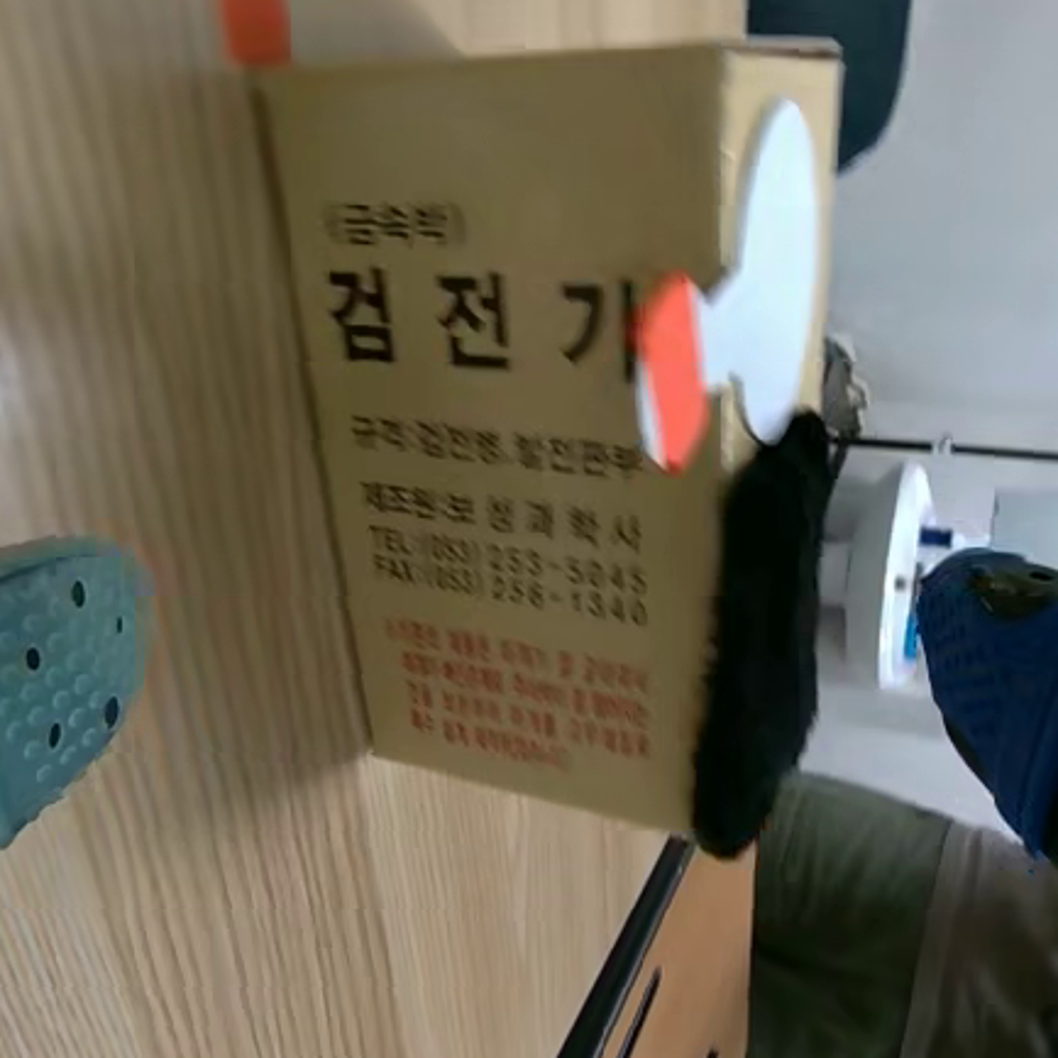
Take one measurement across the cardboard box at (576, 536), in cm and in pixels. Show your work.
Actual size ~ 17.0 cm
Endpoints: (548, 54), (592, 810)
Size in pixels = sqrt((592 - 548)**2 + (810 - 54)**2) = 757 px
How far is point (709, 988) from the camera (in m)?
0.70
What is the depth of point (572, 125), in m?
0.17
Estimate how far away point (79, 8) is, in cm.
16.7
